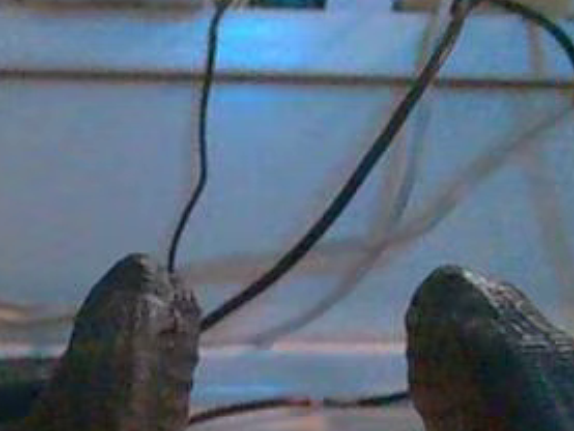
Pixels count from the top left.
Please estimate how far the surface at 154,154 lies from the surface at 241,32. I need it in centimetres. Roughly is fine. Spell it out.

Eight centimetres

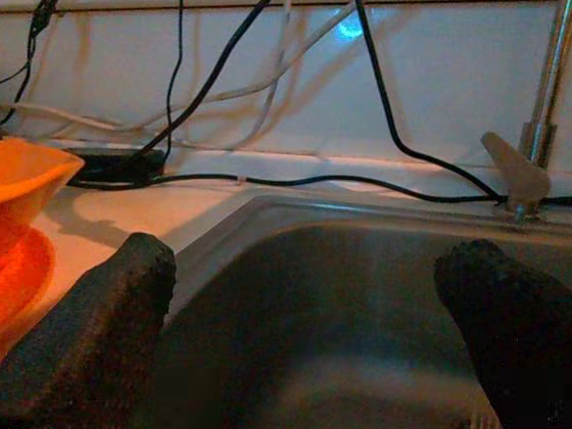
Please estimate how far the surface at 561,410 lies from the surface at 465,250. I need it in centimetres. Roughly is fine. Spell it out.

Four centimetres

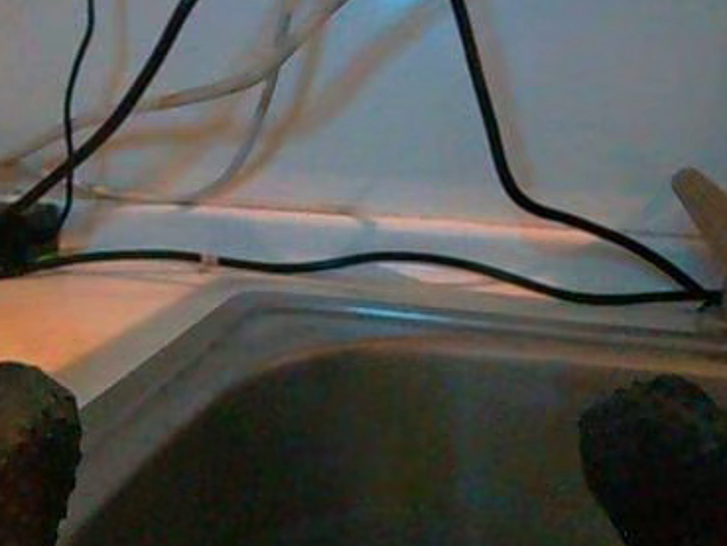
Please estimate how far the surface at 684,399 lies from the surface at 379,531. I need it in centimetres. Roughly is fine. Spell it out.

Thirty-three centimetres

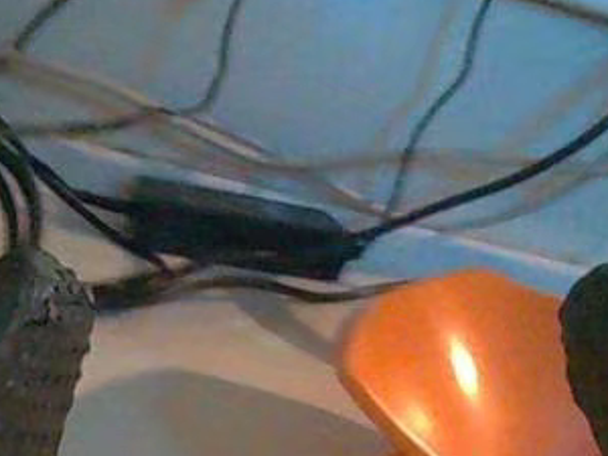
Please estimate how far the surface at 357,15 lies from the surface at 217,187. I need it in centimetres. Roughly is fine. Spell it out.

Fourteen centimetres

